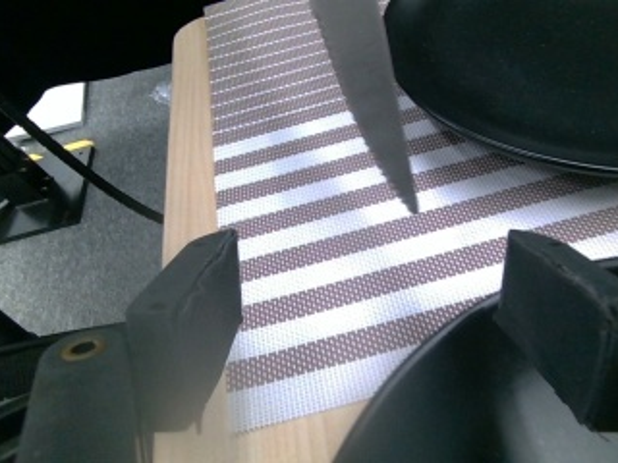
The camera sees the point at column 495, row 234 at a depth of 17.1cm.
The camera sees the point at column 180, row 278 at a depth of 7.8cm.
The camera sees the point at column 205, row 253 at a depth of 8.8cm.
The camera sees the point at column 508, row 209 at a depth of 17.6cm.
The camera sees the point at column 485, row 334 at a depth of 11.9cm.
